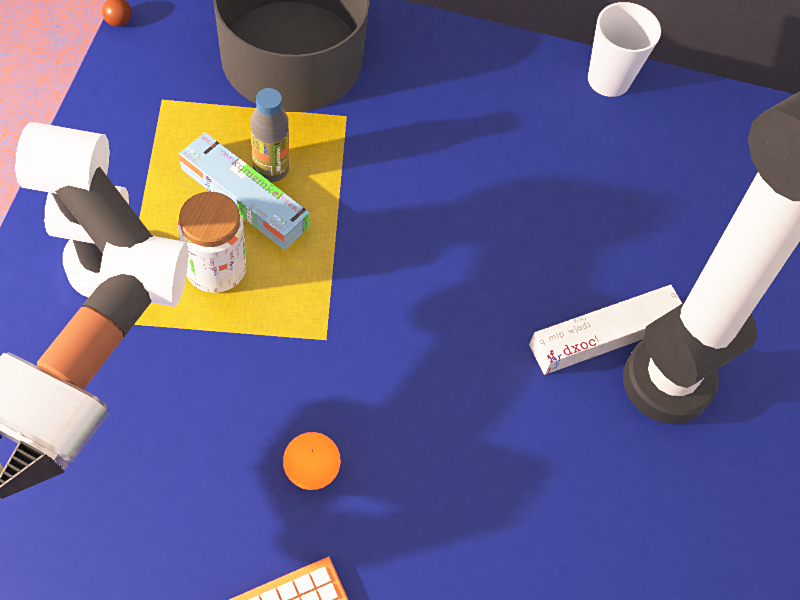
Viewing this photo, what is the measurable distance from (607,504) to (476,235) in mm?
377

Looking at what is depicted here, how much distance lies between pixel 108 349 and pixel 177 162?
0.409 meters

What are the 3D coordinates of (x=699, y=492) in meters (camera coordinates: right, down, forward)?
(0.344, 0.221, 1.294)

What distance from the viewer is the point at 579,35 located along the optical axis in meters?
1.792

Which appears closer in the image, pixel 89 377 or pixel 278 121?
pixel 89 377

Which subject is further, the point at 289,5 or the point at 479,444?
the point at 289,5

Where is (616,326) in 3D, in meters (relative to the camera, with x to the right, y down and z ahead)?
(0.259, 0.032, 1.348)

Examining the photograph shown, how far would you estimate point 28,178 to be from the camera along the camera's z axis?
112.0 centimetres

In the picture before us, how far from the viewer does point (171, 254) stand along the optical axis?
112.9 centimetres

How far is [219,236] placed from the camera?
4.146 feet

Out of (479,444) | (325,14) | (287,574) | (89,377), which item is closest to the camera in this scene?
(89,377)

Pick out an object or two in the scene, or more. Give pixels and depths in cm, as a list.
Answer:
- bottle (270, 136): 136.2 cm
- box (245, 190): 139.7 cm

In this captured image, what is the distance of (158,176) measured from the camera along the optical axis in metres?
1.438

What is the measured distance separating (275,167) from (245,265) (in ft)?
0.456

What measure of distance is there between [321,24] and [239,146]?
0.769ft

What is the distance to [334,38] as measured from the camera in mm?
1564

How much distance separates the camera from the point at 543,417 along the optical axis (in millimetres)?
1323

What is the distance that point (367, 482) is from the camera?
1.267 meters
